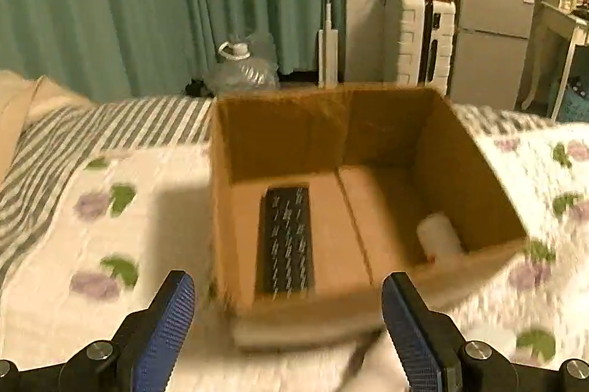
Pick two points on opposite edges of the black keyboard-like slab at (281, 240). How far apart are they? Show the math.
Actual span ≈ 4.8 cm
Edge pixels: (258, 242), (312, 239)
Span in the image = sqrt((312 - 258)^2 + (242 - 239)^2) = 54 px
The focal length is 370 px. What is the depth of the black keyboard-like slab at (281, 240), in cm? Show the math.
Distance from the camera = focal length * actual span / span in the image = 370 * 4.8 / 54 = 32.9 cm
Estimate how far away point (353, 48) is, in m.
2.03
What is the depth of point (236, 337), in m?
0.23
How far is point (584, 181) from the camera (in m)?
0.35
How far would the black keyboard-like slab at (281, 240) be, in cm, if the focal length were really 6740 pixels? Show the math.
Distance from the camera = focal length * actual span / span in the image = 6740 * 4.8 / 54 = 599.1 cm
